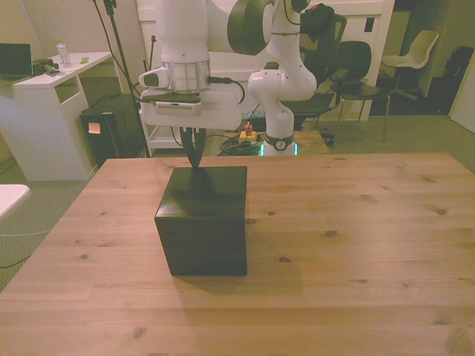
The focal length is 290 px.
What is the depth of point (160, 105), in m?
0.564
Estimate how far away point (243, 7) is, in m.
0.485
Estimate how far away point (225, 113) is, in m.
0.542
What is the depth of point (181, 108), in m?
0.557
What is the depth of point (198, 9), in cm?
46.3
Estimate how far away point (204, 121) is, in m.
0.559
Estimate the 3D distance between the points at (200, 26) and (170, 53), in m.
0.067
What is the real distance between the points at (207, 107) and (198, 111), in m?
0.020
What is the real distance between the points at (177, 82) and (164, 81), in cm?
2.7
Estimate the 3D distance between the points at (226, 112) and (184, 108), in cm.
8.4
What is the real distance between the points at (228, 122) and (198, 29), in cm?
16.3
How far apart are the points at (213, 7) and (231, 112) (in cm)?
18.3
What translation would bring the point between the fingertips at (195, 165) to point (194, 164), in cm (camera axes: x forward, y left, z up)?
-1.4, 0.0, 0.3
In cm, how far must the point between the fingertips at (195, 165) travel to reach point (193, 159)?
1.8
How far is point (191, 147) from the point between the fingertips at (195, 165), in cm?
4.6
